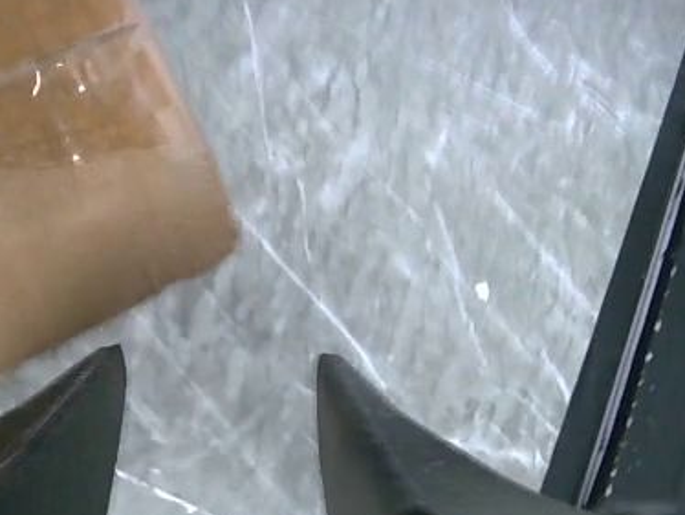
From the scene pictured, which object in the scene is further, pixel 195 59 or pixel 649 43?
pixel 649 43

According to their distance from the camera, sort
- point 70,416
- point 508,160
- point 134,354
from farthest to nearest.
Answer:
1. point 508,160
2. point 134,354
3. point 70,416

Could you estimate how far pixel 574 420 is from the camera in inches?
16.49

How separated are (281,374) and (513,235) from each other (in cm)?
16.2

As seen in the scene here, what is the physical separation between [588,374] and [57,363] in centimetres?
29.4

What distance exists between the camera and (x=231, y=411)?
1.143 feet

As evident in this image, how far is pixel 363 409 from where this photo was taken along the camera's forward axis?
0.109m

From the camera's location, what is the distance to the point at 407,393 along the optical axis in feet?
1.260

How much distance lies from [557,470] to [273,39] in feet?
0.937

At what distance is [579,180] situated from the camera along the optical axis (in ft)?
1.492

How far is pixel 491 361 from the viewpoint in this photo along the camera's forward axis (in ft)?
1.332

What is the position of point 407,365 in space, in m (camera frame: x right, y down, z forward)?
(0.034, 0.058, 0.388)

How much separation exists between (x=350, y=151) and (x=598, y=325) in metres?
0.178

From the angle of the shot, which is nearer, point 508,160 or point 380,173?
point 380,173

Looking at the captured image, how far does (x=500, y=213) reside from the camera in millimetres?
429

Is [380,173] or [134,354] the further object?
[380,173]

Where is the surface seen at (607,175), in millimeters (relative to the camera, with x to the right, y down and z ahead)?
(160, -50, 463)

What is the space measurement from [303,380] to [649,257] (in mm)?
235

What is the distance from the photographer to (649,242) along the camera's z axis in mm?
465

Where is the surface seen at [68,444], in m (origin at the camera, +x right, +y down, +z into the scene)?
(-0.040, 0.027, 0.099)

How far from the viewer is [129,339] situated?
0.337m

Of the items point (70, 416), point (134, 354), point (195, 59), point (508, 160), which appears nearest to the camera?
point (70, 416)

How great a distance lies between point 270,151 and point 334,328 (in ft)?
0.331
